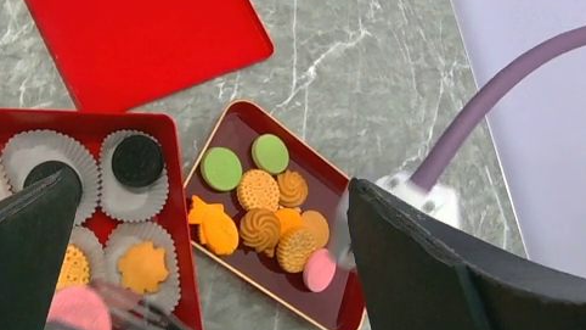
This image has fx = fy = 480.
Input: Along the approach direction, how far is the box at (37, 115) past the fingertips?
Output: 15 cm.
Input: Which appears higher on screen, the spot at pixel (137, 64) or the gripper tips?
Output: The spot at pixel (137, 64) is higher in the image.
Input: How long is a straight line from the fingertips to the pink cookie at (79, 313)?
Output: Distance is 15 cm.
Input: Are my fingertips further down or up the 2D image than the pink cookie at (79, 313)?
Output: The fingertips are further up in the 2D image.
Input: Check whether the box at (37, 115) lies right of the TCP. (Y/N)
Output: N
